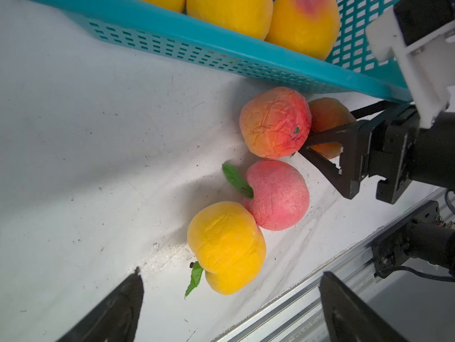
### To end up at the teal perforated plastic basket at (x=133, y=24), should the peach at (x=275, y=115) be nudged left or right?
Left.

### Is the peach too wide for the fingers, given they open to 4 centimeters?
Yes.

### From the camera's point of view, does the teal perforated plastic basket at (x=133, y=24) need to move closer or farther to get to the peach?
Farther.

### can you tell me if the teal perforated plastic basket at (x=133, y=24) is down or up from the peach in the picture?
Up.

